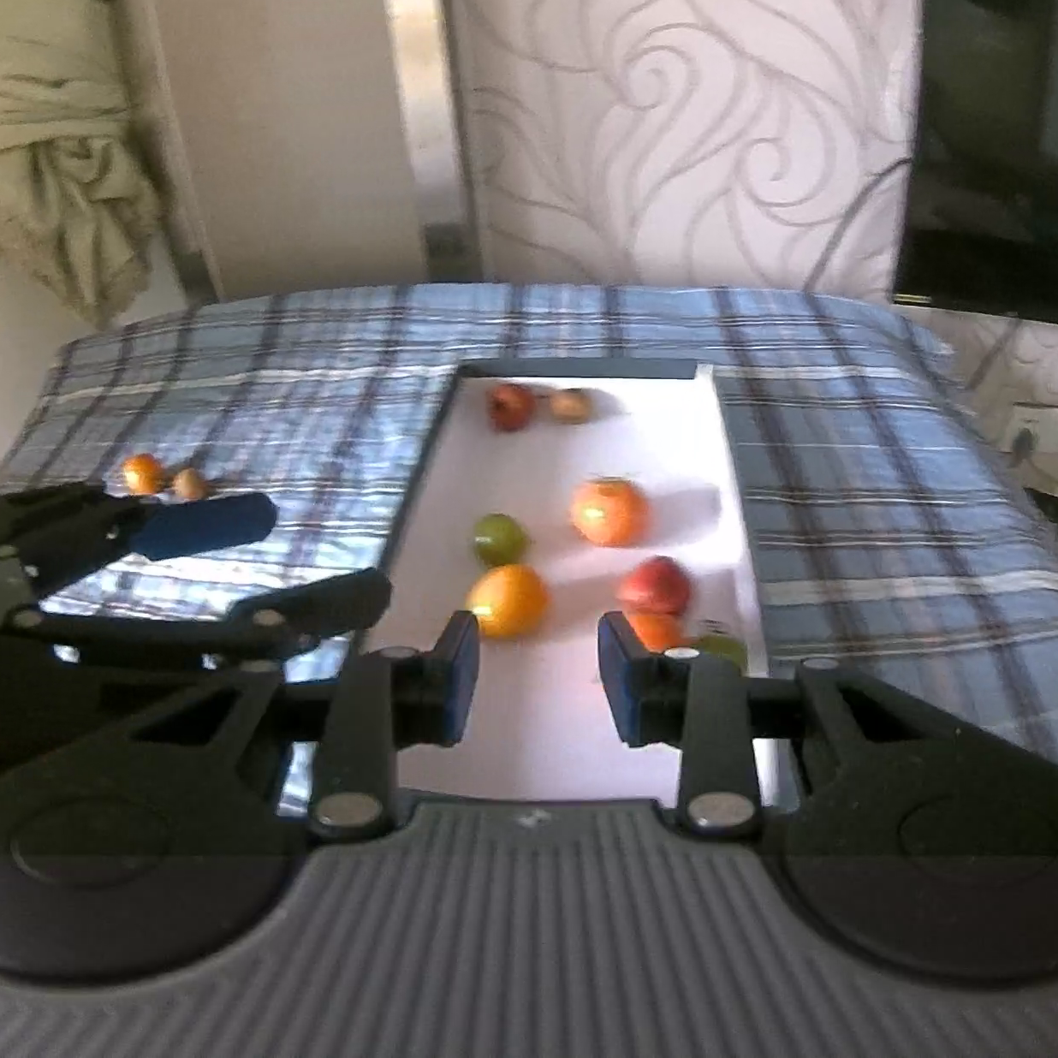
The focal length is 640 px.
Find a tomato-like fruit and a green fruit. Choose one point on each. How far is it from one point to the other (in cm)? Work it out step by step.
Tomato-like fruit: at (609, 511), depth ≈ 32.6 cm
Green fruit: at (499, 538), depth ≈ 32.7 cm
Offset in the image plane ≈ 5.8 cm
Depth offset = 32.7 − 32.6 = 0.1 cm
Straight-line distance = √(offset in the image plane² + depth offset²) = √(5.8² + 0.1²) = 5.8 cm
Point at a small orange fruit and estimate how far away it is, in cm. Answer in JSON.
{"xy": [142, 472], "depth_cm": 40.9}
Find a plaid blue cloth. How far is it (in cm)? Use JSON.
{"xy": [870, 477], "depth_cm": 37.3}
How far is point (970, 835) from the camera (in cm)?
4.3
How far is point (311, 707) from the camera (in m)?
0.08
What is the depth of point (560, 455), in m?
0.41
